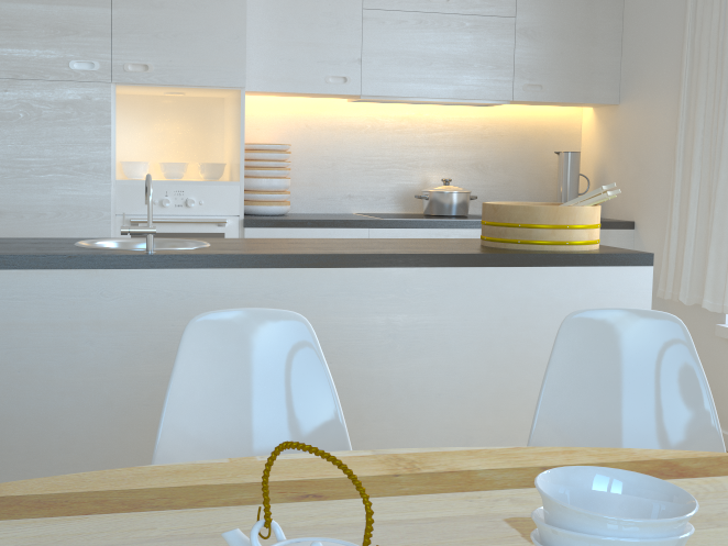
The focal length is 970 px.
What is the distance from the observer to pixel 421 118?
526 centimetres

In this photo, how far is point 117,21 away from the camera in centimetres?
421

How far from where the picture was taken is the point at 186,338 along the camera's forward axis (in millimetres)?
1934

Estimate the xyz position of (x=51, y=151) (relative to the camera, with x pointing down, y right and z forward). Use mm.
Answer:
(-535, -1370, 4190)

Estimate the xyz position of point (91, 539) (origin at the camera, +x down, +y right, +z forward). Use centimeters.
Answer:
(33, -34, 119)

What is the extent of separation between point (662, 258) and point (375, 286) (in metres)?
2.45

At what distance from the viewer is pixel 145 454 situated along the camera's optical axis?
2.65 metres

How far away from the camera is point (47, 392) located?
256cm

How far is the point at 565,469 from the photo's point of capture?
3.35ft

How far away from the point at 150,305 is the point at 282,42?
2.35 meters

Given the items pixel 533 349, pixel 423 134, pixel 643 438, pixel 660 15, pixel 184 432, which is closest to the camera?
pixel 184 432

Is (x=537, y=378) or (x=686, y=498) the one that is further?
(x=537, y=378)

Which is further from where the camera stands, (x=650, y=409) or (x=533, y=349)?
(x=533, y=349)

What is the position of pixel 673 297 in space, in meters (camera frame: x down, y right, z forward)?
(0.11, 1.41, 4.54)

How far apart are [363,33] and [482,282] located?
224 centimetres

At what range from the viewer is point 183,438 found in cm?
190

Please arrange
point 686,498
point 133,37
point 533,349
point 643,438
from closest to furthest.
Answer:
1. point 686,498
2. point 643,438
3. point 533,349
4. point 133,37

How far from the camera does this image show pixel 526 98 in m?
5.00

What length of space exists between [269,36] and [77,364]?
247cm

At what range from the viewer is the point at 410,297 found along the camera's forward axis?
2.81 meters

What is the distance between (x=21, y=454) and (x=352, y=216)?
2580mm

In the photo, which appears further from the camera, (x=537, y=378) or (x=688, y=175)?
(x=688, y=175)

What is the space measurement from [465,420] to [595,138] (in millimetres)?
2907
